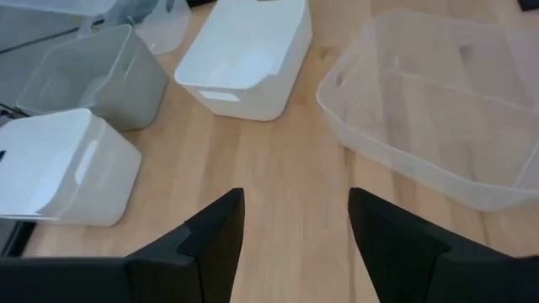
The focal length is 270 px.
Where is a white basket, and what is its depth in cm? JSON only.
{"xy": [427, 96], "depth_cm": 31.7}
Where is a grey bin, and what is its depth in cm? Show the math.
Location: (102, 61)
Edges: (41, 63), (165, 84)
Span in the image = √((165 - 41)² + (84 - 63)²) = 126 px
True span ≈ 21.8 cm
Distance = focal length × true span / span in the image = 270 × 21.8 / 126 = 46.7 cm
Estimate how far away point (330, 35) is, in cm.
41.3
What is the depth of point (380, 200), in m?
0.091
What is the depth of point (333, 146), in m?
0.329
